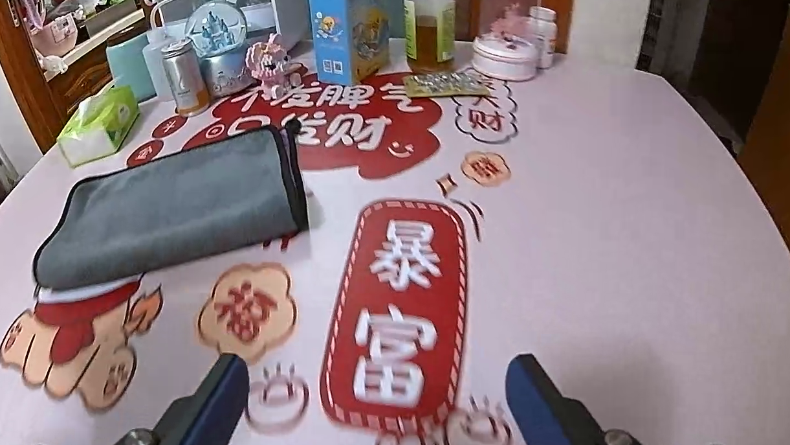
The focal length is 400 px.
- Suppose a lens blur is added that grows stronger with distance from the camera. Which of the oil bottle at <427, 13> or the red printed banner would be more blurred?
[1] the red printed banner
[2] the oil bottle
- 2
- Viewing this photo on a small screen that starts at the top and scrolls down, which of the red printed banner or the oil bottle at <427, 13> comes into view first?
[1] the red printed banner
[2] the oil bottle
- 2
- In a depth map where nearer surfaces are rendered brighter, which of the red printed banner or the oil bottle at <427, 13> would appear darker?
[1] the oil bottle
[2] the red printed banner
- 1
